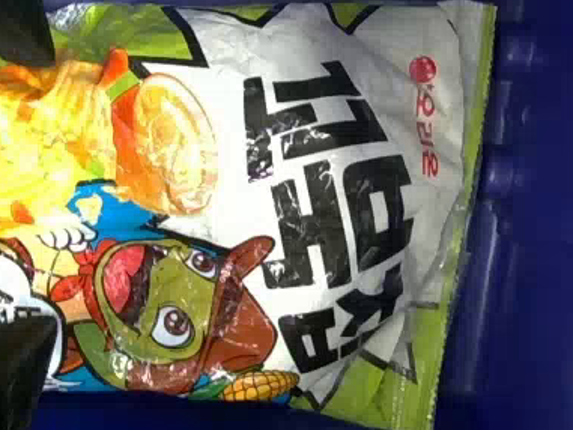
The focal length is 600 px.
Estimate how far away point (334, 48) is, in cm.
20.9
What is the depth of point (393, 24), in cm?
22.0
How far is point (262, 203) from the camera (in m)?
0.194
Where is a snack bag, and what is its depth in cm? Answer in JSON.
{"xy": [227, 191], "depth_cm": 19.1}
